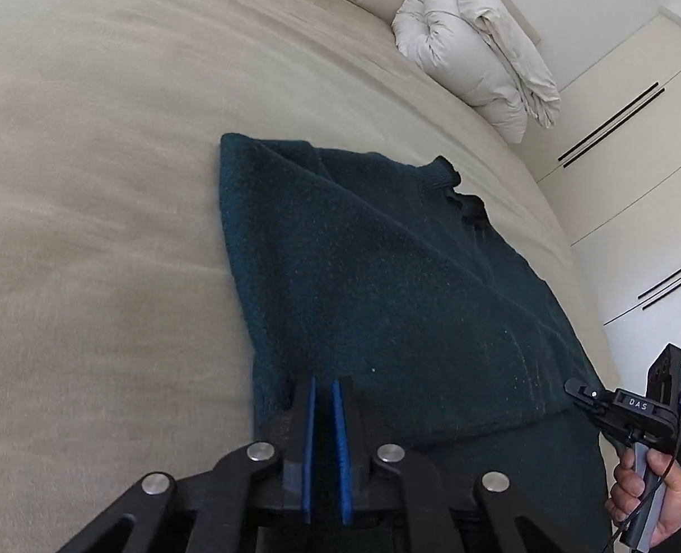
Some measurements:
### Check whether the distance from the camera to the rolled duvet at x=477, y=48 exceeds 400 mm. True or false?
true

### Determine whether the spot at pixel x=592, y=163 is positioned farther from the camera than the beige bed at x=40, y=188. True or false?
true

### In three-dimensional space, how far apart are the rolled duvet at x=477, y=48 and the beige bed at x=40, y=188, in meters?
It comes to 1.190 m.

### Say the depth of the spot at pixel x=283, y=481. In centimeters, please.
6.6 cm, roughly.

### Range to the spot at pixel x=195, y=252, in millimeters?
Close to 121 mm.

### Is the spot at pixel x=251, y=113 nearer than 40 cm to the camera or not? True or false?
true

